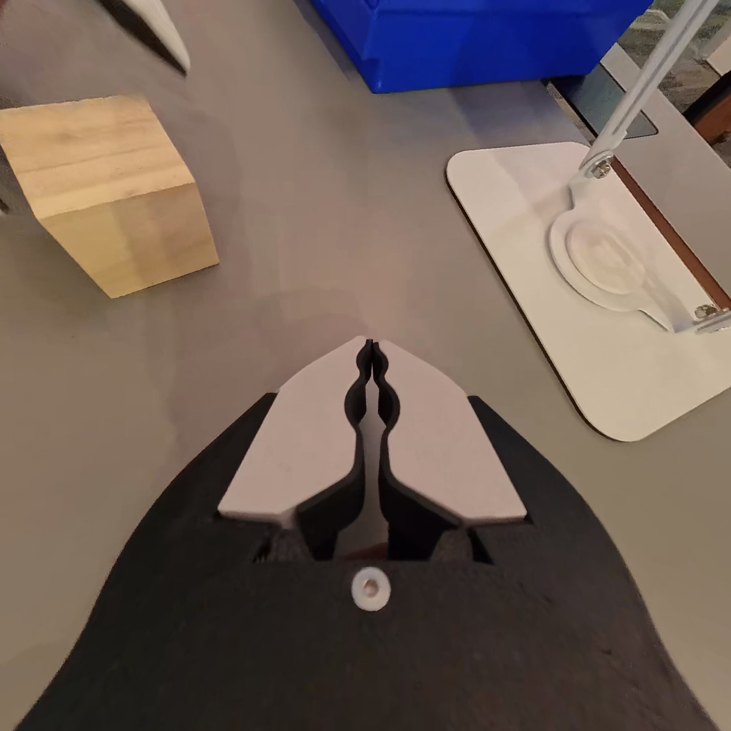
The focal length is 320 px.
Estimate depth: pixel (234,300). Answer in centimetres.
16.5 centimetres
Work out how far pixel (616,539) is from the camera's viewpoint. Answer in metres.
0.166 metres
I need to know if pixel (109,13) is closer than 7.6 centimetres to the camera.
no
